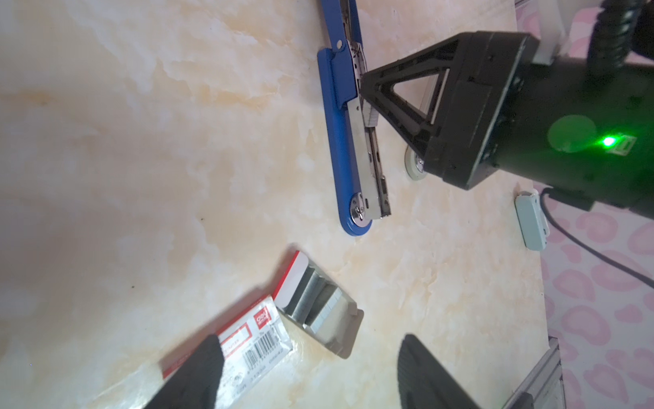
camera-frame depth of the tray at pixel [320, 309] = 20 cm
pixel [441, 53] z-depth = 15 cm
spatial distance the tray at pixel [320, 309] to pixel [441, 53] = 17 cm
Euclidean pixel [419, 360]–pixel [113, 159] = 16 cm
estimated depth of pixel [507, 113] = 14 cm
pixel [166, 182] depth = 15 cm
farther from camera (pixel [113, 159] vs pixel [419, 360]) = pixel [113, 159]
